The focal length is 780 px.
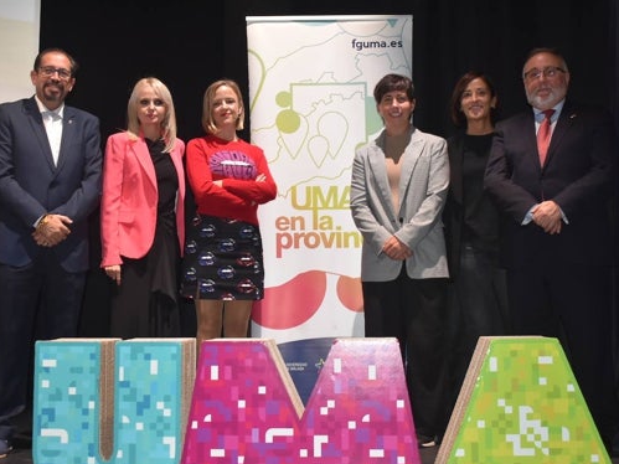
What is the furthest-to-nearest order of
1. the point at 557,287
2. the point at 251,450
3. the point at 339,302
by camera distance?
1. the point at 339,302
2. the point at 557,287
3. the point at 251,450

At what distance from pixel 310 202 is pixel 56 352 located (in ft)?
6.31

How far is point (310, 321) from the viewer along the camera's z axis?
3.78m

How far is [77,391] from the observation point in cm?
205

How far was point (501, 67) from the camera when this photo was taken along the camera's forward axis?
4.04 metres

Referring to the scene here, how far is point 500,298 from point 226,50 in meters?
2.08

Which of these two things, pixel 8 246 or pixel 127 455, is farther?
pixel 8 246

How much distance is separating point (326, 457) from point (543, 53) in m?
2.05

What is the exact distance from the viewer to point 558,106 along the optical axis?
3.23 meters

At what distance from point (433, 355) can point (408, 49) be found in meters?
1.51

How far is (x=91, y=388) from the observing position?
205 cm

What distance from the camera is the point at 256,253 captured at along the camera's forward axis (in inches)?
129

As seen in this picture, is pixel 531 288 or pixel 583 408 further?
pixel 531 288

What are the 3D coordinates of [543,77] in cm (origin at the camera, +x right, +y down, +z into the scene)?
(96, -63, 321)

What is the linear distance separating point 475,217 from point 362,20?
46.7 inches

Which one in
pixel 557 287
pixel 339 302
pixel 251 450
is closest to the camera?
pixel 251 450

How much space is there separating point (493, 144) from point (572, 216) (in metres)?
0.45

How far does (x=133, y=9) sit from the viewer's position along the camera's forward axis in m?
4.42

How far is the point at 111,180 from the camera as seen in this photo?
3243mm

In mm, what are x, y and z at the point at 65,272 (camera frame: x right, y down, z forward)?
(-998, 165, 3176)

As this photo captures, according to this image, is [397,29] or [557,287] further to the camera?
[397,29]

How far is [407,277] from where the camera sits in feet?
10.8

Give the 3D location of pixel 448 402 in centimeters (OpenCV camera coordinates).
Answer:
(62, 76, 351)
